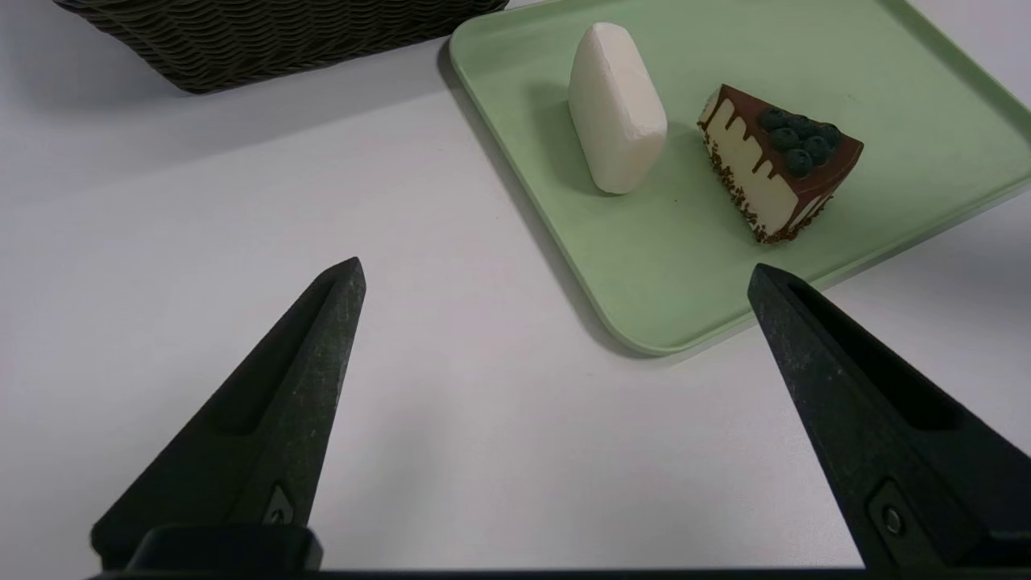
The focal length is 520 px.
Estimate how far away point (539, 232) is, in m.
0.31
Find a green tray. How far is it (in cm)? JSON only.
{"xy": [850, 61], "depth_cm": 40.1}
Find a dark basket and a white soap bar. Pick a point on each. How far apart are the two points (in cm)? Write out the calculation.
Dark basket: at (216, 43), depth ≈ 28.7 cm
White soap bar: at (617, 111), depth ≈ 27.6 cm
Gap across the image ≈ 22.5 cm
Depth gap = 28.7 - 27.6 = 1.1 cm
Total distance = √(gap across the image² + depth gap²) = √(22.5² + 1.1²) = 22.5 cm
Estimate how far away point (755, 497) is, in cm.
25.1
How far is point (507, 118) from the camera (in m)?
0.34
